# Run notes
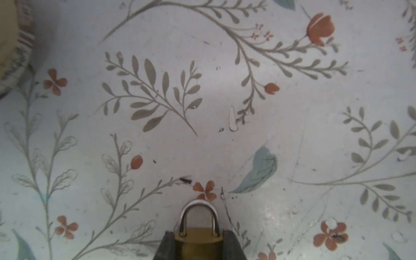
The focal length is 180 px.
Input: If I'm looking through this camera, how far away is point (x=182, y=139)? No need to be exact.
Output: 90 millimetres
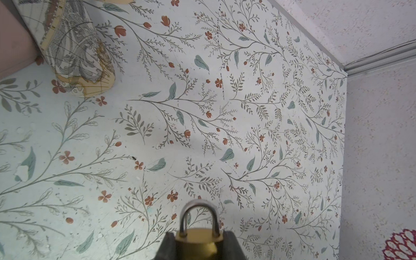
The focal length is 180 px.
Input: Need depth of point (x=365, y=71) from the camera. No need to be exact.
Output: 628 millimetres
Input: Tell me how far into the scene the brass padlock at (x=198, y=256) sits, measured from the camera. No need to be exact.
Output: 73 millimetres
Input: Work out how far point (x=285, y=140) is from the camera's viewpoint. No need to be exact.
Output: 425 millimetres
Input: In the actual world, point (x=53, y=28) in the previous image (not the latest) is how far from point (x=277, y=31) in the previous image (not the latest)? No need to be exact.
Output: 107 millimetres
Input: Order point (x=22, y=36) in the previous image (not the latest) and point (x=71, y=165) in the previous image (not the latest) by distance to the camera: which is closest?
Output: Point (x=22, y=36) in the previous image (not the latest)
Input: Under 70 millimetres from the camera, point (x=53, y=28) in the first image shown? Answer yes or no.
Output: No
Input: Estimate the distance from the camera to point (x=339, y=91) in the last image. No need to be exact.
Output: 591 millimetres
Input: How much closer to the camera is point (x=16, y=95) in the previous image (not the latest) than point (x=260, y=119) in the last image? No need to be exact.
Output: 298 millimetres
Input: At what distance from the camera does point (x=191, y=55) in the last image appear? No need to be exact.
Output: 310 millimetres
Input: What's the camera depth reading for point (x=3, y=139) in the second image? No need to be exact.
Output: 178 millimetres
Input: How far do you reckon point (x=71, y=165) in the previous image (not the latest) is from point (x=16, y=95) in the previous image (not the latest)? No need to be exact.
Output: 44 millimetres
